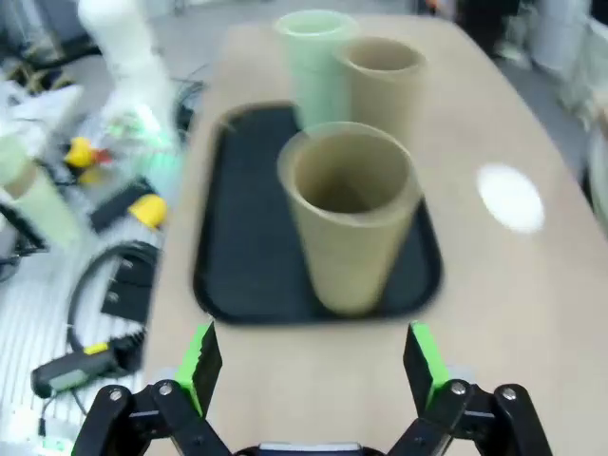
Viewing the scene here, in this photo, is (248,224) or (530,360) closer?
(530,360)

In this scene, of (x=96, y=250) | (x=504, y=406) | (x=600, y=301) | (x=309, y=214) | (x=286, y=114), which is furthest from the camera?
(x=96, y=250)

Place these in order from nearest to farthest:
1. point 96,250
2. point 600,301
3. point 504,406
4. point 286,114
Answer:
point 504,406 → point 600,301 → point 286,114 → point 96,250

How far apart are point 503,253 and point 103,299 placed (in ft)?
1.935

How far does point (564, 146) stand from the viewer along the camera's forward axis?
5.644ft

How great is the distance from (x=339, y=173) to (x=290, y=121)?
10.13 inches

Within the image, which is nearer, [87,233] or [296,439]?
[296,439]

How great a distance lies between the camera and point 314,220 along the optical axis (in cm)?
20.7

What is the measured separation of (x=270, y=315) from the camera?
33.1cm

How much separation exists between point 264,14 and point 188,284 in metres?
3.295

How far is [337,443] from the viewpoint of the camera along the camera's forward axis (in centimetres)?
26.2

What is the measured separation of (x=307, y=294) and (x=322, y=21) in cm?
33.6

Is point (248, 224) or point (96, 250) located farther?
point (96, 250)

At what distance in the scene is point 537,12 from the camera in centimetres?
199.3

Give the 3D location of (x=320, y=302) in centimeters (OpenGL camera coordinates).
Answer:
(1.4, -6.2, -33.6)

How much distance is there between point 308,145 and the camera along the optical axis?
0.237 metres

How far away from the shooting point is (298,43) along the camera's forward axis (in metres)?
0.340

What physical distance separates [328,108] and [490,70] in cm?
43.2

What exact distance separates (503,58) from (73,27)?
494.0 centimetres

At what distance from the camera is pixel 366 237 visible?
0.681ft

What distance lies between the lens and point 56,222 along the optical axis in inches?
20.73

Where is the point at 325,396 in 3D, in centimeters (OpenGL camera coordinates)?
(1.7, -14.0, -28.7)

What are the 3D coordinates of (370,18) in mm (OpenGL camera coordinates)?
(157, 543, -717)
